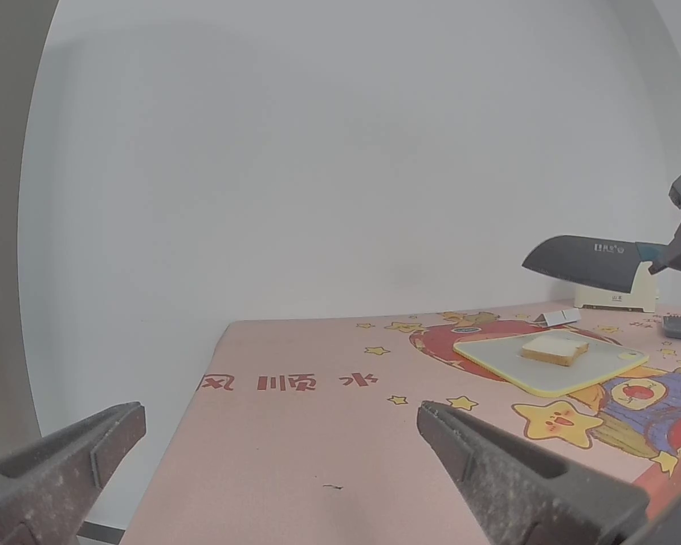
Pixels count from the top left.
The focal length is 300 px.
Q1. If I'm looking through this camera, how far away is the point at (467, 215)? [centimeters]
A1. I'd estimate 76.2 centimeters.

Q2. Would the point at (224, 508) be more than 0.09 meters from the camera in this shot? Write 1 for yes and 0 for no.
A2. 1

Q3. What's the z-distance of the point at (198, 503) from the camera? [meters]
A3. 0.135 meters.

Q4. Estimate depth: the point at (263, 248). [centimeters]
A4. I'd estimate 63.3 centimeters.

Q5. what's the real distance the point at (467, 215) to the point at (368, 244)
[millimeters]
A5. ~287 millimeters

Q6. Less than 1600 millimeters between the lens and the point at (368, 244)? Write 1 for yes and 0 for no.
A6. 1

